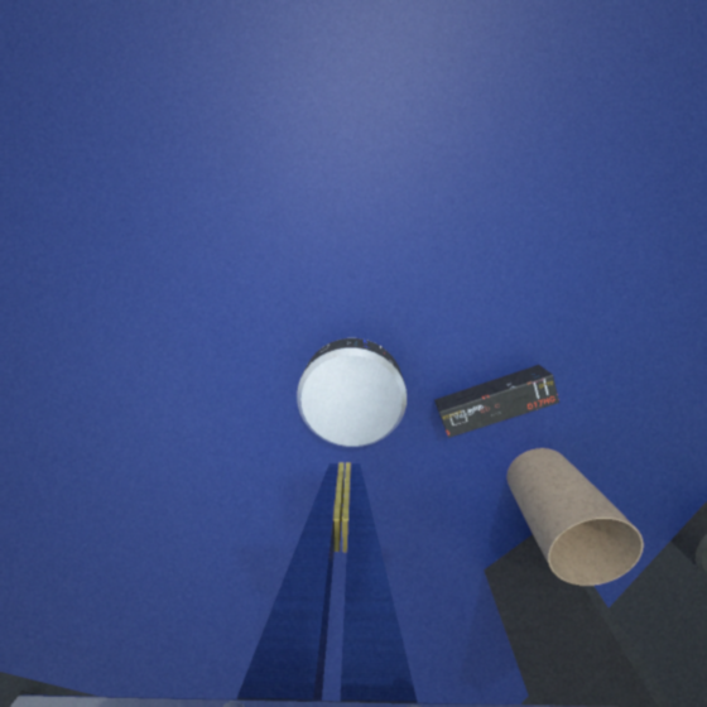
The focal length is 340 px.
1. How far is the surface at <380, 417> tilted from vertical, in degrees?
90
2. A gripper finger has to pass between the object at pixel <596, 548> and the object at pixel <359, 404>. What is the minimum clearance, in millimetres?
122
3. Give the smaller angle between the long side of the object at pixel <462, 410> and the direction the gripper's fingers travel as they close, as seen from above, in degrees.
22
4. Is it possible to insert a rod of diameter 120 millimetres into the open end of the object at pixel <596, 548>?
no
